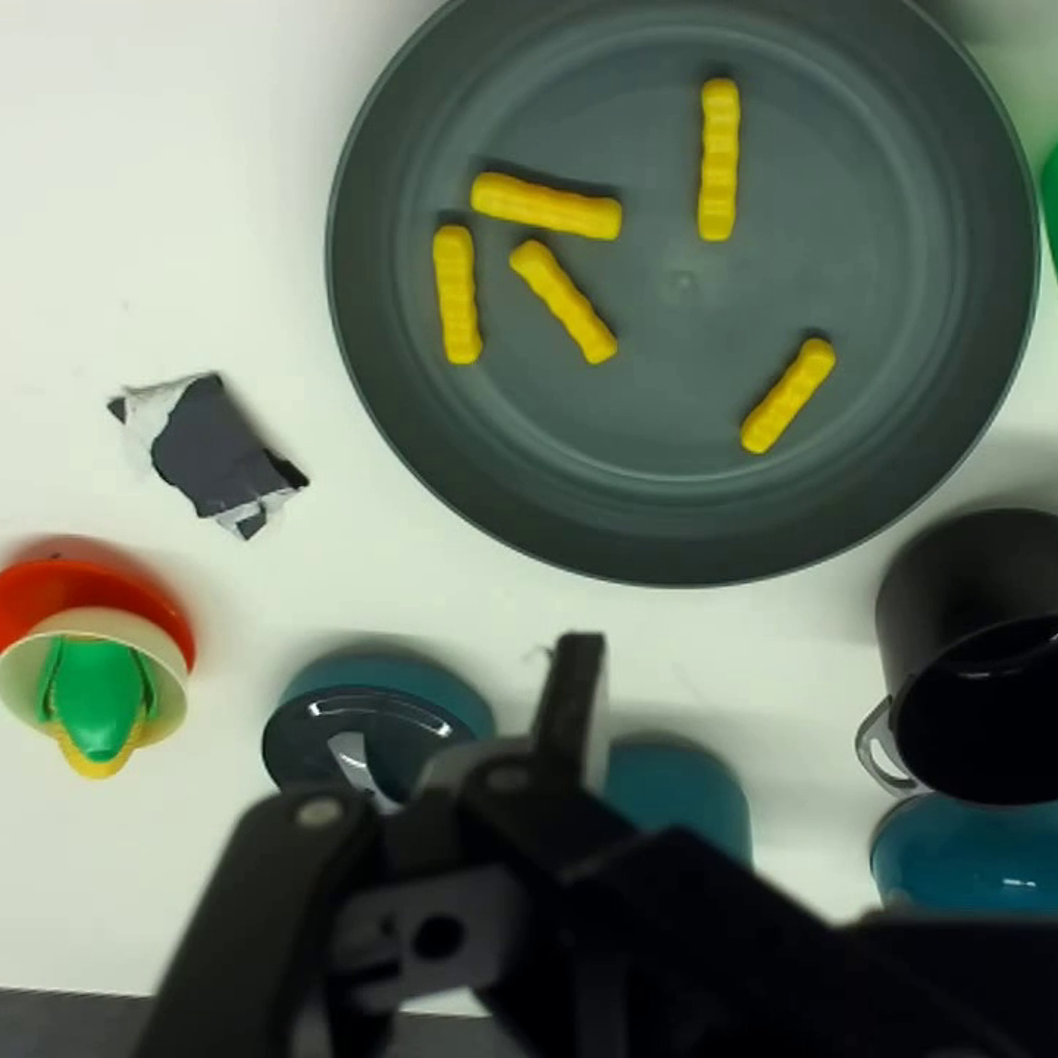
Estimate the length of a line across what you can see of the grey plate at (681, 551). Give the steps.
Physical size ≈ 25.4 cm
Opposite edges: (328, 293), (1038, 293)
Size in pixels = 1038 − 328 = 710 px
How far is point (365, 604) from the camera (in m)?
0.51
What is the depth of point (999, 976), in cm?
8.9
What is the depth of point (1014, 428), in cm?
45.2
